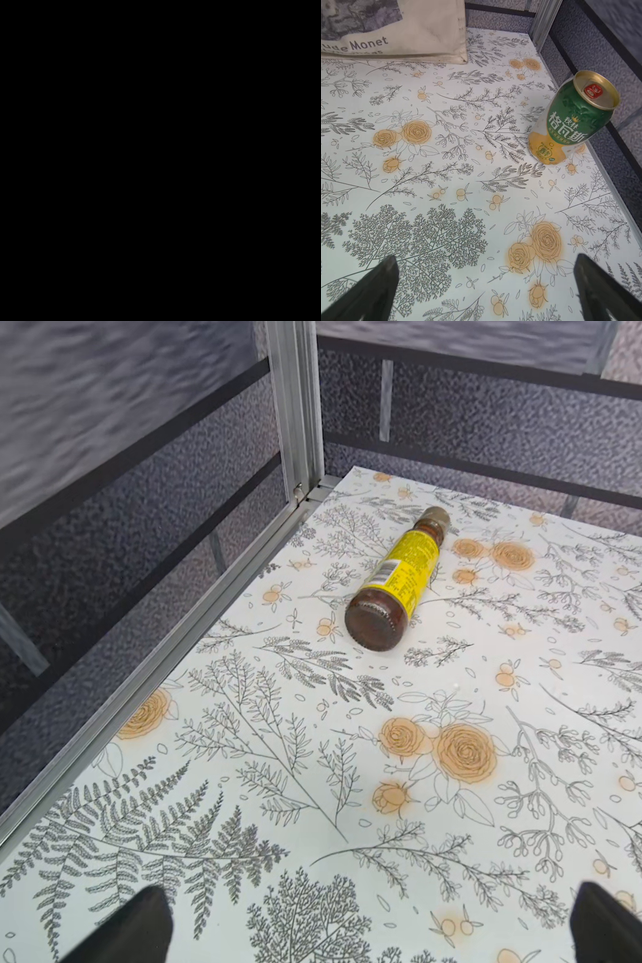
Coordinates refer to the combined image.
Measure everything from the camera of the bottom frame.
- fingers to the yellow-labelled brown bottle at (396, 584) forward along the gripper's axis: 219 mm
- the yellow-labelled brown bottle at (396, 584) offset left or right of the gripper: right: 23 mm
